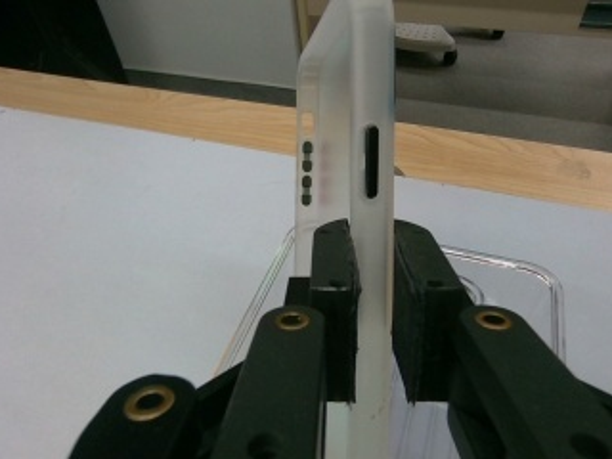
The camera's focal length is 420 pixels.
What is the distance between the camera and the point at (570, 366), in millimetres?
186 mm
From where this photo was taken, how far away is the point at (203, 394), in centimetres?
6.3 cm
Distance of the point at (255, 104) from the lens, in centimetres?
41.3 cm
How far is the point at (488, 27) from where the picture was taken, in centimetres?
113.1 cm
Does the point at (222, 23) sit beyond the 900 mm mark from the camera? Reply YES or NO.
YES
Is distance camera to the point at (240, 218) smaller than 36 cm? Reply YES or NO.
YES
